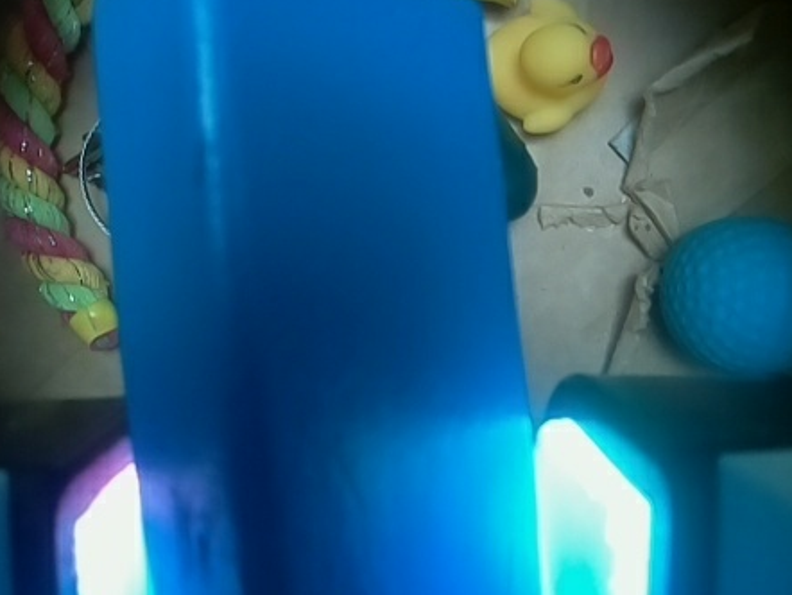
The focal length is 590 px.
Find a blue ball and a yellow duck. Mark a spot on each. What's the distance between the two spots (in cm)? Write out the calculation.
Blue ball: pixel (748, 296), depth ~ 13.4 cm
Yellow duck: pixel (552, 63), depth ~ 14.0 cm
Offset across the image ~ 7.2 cm
Depth offset = 14.0 - 13.4 = 0.6 cm
Straight-line distance = sqrt(offset across the image**2 + depth offset**2) = sqrt(7.2**2 + 0.6**2) = 7.2 cm
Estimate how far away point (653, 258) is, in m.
0.17
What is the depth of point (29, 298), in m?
0.18
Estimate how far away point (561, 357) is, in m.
0.17
